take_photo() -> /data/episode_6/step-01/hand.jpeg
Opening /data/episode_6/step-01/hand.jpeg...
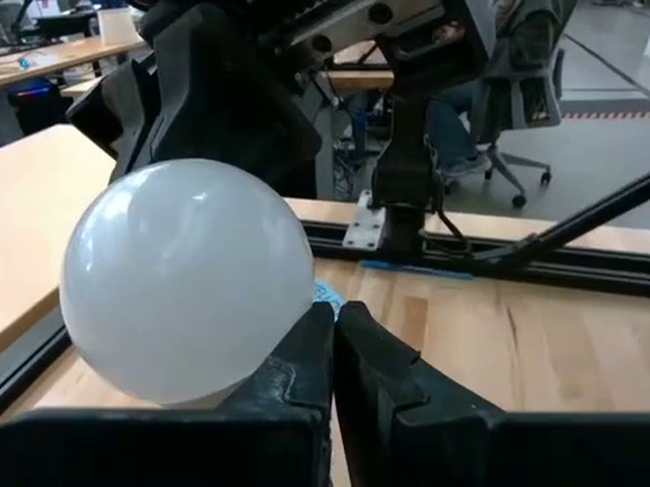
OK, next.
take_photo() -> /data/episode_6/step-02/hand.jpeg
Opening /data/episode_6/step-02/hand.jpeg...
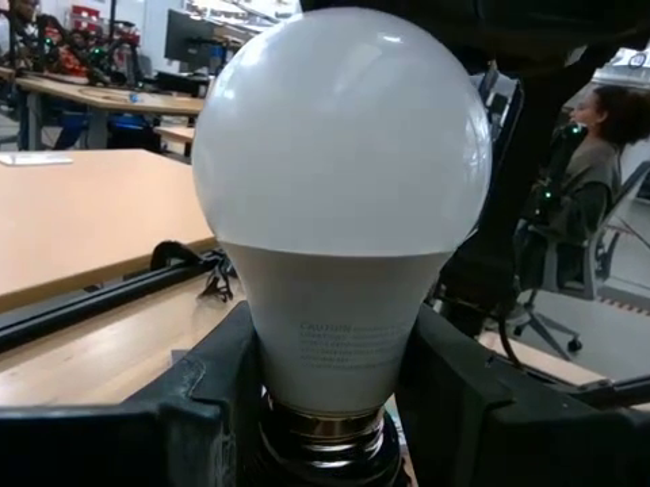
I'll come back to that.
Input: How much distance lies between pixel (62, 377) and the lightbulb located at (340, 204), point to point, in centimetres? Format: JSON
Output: {"value_cm": 42.3}
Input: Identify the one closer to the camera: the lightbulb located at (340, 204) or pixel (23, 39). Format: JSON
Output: {"value": "lightbulb located at (340, 204)"}
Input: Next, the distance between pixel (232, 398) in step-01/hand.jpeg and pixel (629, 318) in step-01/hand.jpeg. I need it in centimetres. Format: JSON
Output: {"value_cm": 59.2}
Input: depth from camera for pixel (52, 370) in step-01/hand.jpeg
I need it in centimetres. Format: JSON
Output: {"value_cm": 46.8}
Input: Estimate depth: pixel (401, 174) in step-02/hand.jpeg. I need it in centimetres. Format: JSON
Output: {"value_cm": 7.0}
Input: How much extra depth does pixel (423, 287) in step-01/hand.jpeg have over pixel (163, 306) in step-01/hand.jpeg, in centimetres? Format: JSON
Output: {"value_cm": 47.9}
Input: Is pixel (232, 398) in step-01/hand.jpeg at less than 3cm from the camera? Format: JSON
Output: {"value": false}
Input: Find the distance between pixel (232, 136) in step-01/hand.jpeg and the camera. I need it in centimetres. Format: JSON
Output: {"value_cm": 16.5}
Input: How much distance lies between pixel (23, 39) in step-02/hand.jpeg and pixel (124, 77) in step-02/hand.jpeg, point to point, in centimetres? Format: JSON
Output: {"value_cm": 67.3}
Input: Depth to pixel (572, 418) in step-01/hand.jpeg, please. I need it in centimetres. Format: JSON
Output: {"value_cm": 3.6}
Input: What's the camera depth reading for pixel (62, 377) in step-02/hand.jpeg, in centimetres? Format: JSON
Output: {"value_cm": 38.7}
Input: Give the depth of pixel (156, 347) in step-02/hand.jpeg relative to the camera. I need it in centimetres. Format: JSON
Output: {"value_cm": 46.6}
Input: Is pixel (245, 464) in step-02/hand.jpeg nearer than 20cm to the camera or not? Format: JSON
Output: {"value": true}
